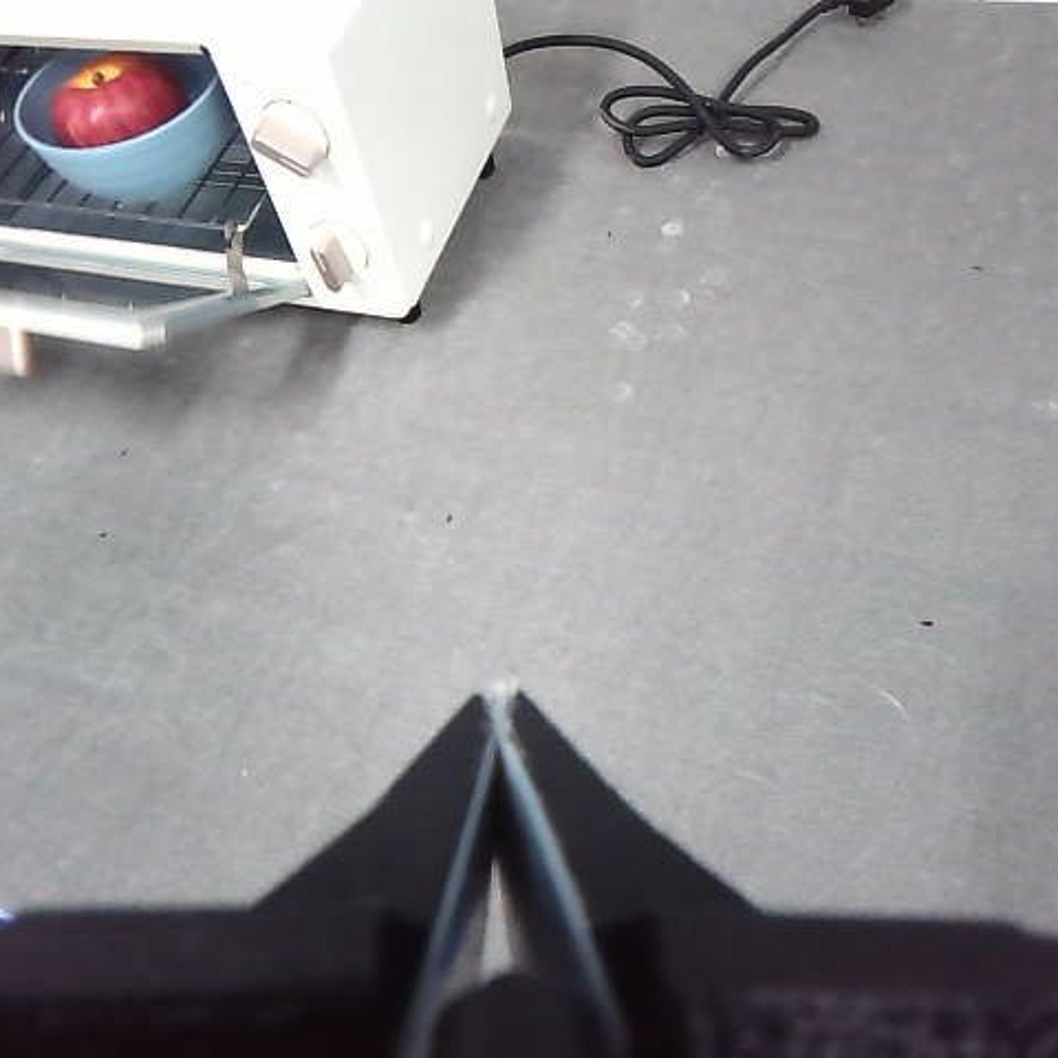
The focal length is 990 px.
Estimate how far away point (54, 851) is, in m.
0.474
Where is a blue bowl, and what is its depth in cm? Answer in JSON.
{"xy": [159, 164], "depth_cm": 54.6}
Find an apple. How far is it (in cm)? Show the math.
Position in the image: (124, 93)
Opposite edges: (53, 129), (169, 71)
Apparent size = √((169 - 53)² + (129 - 71)²) = 130 px
Real size ≈ 7.3 cm
Depth = focal length × real size / apparent size = 990 × 7.3 / 130 = 55.6 cm
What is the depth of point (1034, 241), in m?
0.596
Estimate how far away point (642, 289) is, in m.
0.621
